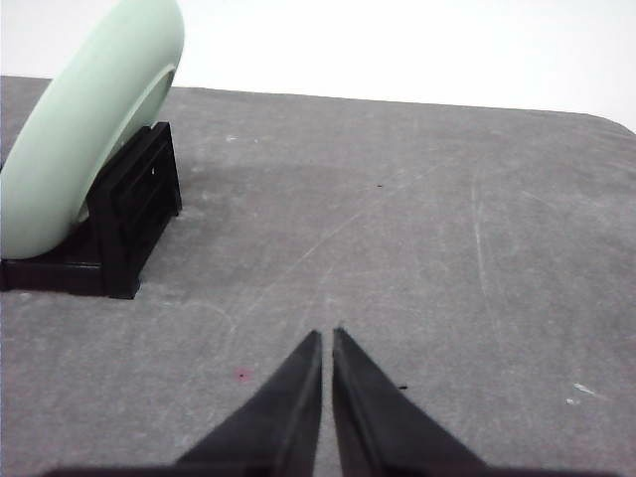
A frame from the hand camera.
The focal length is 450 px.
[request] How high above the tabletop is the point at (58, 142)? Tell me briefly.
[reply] Measured up from the tabletop, the point at (58, 142) is at 4.7 inches.
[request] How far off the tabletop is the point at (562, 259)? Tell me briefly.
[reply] Measured up from the tabletop, the point at (562, 259) is at 0.0 inches.
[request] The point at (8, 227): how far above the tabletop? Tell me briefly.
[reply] The point at (8, 227) is 3.0 inches above the tabletop.
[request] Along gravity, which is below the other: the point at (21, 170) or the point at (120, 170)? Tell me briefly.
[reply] Of the point at (21, 170) and the point at (120, 170), the point at (120, 170) is lower.
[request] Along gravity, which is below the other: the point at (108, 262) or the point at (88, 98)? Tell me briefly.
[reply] Of the point at (108, 262) and the point at (88, 98), the point at (108, 262) is lower.
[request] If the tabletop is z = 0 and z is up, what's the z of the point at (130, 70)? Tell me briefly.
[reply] Relative to the tabletop, the height of the point at (130, 70) is 5.7 inches.
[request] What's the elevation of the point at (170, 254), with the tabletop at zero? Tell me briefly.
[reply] Relative to the tabletop, the height of the point at (170, 254) is 0.0 inches.
